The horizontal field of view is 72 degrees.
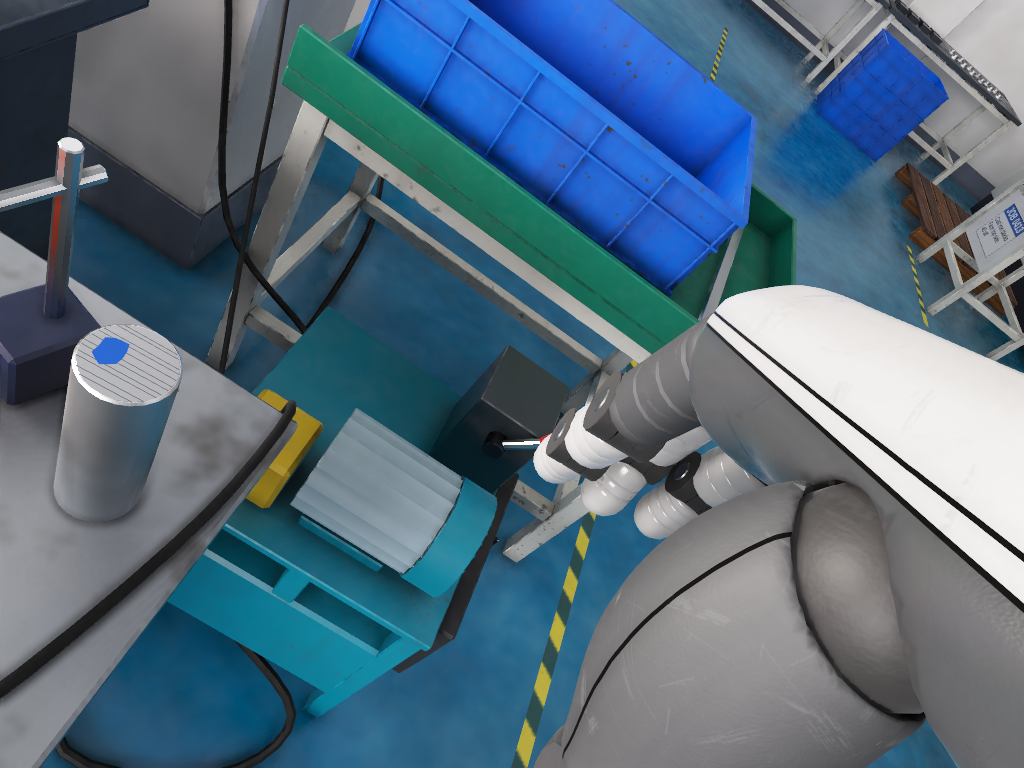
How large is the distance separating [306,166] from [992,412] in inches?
42.37

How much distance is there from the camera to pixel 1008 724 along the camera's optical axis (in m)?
0.07

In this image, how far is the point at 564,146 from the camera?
3.311 feet

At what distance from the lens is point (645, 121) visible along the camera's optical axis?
52.42 inches

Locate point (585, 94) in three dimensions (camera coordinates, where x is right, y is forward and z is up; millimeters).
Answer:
(99, 950, 391)

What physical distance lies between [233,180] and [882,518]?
156.2cm

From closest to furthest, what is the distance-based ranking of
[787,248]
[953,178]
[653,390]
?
[653,390]
[787,248]
[953,178]

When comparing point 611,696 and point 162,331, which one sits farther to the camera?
point 162,331

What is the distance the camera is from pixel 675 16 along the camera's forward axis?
4444mm

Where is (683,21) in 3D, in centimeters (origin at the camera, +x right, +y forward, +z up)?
(109.2, 447.5, 230.8)

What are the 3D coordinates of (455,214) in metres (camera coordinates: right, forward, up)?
(-0.083, 1.026, 0.248)

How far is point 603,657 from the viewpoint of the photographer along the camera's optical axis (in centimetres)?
11.4

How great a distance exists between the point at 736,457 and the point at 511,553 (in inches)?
56.17

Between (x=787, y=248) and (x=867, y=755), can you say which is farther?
(x=787, y=248)

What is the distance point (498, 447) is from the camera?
928 millimetres

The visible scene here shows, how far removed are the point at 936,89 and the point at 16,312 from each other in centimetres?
553.8

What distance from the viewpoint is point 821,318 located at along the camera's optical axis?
0.427 ft

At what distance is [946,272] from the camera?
445.4 cm

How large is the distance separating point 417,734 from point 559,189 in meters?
0.96

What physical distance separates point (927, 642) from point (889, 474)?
0.86 inches

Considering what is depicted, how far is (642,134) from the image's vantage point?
134.9 centimetres

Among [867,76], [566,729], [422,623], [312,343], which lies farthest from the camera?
[867,76]
